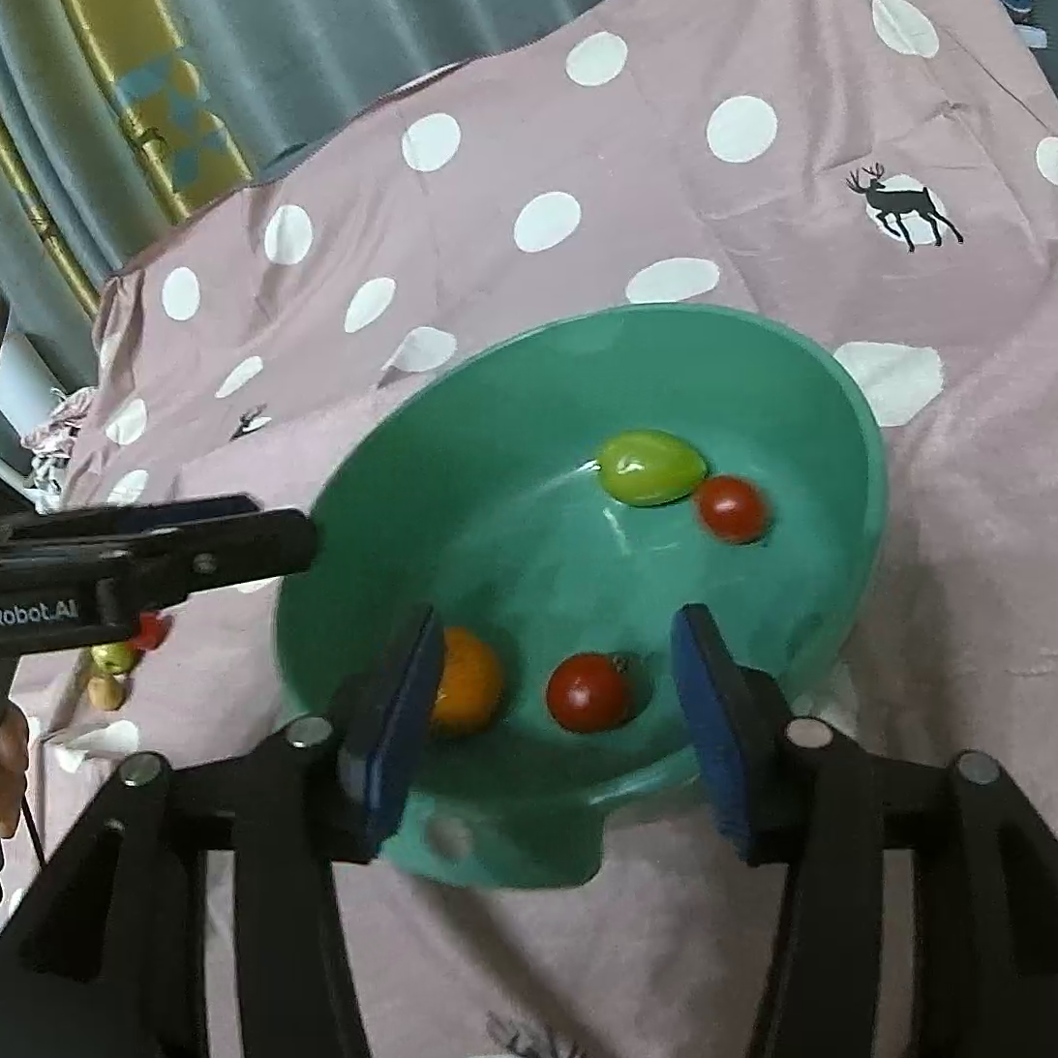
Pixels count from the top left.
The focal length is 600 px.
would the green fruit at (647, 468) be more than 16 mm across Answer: Yes
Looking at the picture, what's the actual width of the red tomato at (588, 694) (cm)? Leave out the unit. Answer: 2.8
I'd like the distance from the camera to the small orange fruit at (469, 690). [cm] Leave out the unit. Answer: 19.6
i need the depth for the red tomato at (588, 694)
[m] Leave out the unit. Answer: 0.185
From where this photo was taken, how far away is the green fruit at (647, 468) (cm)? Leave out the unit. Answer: 25.1
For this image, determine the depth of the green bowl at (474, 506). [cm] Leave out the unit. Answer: 28.2
